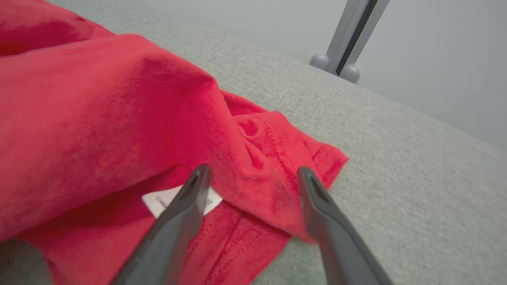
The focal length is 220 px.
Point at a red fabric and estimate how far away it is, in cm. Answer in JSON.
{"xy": [101, 116], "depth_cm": 7.0}
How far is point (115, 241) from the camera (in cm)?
8.5
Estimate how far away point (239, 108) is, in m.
0.128
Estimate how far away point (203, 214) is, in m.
0.093
